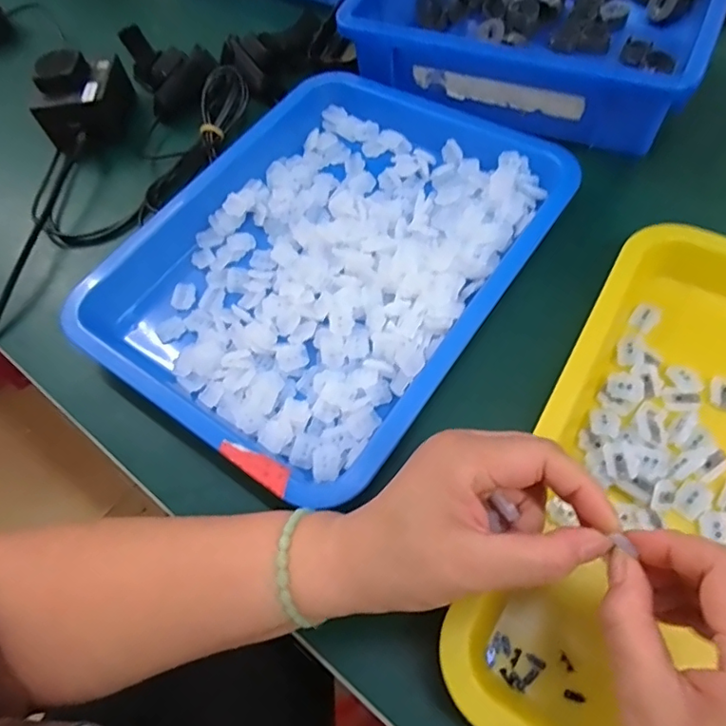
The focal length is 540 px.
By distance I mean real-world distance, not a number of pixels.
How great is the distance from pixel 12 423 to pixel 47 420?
0.07 metres

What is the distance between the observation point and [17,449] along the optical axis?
1.32 metres

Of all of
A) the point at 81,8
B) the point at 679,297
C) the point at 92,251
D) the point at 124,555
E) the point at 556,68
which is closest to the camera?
the point at 124,555

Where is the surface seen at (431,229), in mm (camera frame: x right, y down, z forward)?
(53, -103, 421)

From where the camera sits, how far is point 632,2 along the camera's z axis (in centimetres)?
54.3

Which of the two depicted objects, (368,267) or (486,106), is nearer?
(368,267)

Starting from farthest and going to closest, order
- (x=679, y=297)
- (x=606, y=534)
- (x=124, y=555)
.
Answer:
1. (x=679, y=297)
2. (x=124, y=555)
3. (x=606, y=534)

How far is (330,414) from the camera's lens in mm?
356

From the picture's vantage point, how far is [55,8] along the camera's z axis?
28.37 inches

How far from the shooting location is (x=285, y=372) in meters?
0.38

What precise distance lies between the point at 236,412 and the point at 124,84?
38.1cm

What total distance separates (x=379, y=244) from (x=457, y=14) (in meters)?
0.32

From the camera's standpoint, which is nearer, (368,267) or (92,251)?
(368,267)

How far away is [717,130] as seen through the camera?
1.611 feet

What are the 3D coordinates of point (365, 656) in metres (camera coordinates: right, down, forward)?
(0.001, 0.158, 0.292)

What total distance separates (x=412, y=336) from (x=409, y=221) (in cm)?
10.7

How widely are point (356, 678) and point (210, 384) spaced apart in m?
0.20

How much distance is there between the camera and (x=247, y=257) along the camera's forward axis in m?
0.43

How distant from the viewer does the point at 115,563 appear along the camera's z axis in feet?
0.88

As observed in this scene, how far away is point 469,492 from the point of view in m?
0.24

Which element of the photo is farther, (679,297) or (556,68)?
(556,68)

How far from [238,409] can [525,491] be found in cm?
18.8

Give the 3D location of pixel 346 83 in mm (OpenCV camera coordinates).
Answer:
(-15, -255, 495)
